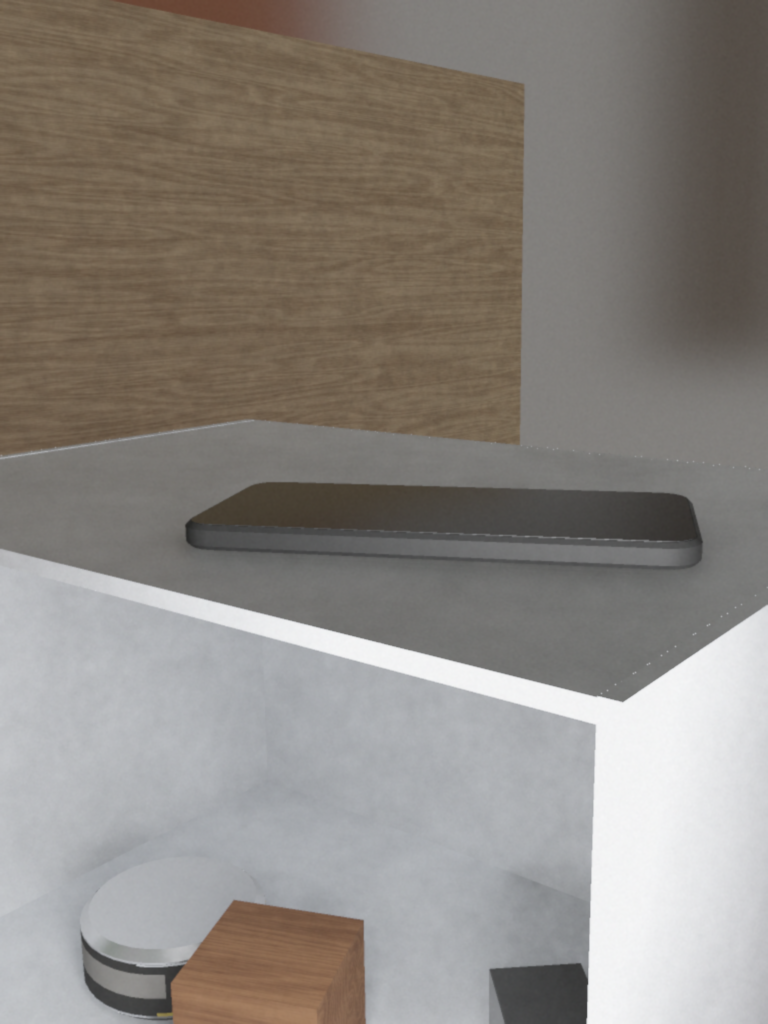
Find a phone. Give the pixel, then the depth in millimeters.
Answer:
(456, 524), 332 millimeters

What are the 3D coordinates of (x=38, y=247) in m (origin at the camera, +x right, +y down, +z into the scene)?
(-1.170, -0.896, 3.658)

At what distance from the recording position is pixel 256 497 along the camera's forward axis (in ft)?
1.238

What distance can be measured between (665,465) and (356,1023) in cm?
27.0

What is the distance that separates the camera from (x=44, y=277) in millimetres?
3689

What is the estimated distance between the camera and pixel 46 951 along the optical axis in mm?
524

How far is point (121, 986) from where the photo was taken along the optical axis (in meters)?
0.469

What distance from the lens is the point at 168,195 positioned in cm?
400.3

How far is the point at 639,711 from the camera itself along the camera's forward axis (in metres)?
0.218

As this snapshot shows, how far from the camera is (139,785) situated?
61.6 centimetres

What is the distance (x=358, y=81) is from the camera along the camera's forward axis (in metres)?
4.615

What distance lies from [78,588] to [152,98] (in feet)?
12.239

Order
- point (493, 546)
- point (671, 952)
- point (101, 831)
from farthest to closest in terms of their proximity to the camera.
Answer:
point (101, 831) → point (493, 546) → point (671, 952)

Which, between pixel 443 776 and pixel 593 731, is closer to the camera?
pixel 593 731

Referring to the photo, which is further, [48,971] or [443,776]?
[443,776]

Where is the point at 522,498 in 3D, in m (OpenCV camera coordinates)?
(0.047, -0.005, 0.369)

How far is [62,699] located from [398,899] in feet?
0.672

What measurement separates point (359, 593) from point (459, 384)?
5146mm
